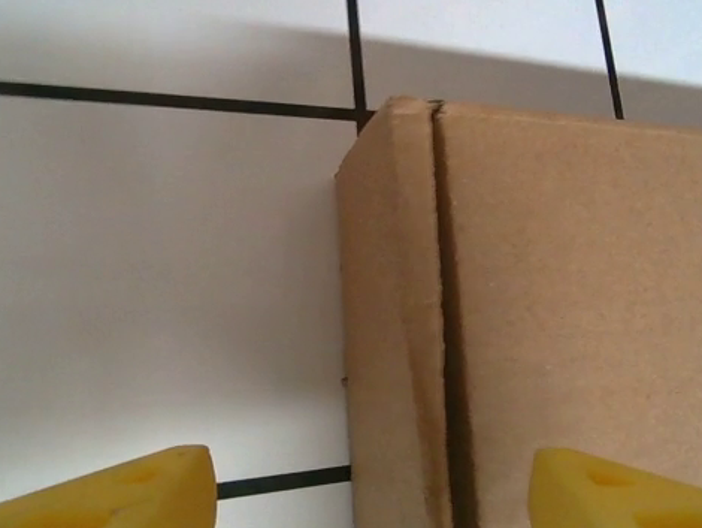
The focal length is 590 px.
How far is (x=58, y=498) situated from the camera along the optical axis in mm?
74

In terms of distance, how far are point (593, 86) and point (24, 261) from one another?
0.19 meters

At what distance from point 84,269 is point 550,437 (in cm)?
11.2

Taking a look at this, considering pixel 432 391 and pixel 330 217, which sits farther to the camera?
pixel 330 217

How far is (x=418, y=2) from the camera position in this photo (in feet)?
0.62

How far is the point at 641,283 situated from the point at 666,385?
0.90 inches

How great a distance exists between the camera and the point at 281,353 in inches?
6.07

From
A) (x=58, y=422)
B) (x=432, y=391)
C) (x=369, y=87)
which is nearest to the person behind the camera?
(x=432, y=391)

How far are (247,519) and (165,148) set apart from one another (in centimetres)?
9.5

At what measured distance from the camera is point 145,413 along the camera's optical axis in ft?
0.46

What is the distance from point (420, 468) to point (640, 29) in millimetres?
196

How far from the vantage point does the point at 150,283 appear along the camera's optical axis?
14.7 cm

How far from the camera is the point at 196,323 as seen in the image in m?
0.15

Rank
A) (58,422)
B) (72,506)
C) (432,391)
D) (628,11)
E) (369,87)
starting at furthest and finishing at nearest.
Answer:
(628,11)
(369,87)
(58,422)
(432,391)
(72,506)

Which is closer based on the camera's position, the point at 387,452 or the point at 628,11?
the point at 387,452

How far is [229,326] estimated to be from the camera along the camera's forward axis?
0.496ft

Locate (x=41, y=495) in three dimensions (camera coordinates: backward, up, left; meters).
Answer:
(-0.074, -0.029, 0.039)

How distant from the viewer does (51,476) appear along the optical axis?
0.13m

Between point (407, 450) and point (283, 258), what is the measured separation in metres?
0.06

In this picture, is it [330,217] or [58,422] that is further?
[330,217]

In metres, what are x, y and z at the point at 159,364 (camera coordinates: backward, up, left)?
(-0.144, -0.024, 0.046)

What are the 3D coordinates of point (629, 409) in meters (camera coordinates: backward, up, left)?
(-0.124, -0.031, -0.059)

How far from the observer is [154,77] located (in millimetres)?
158
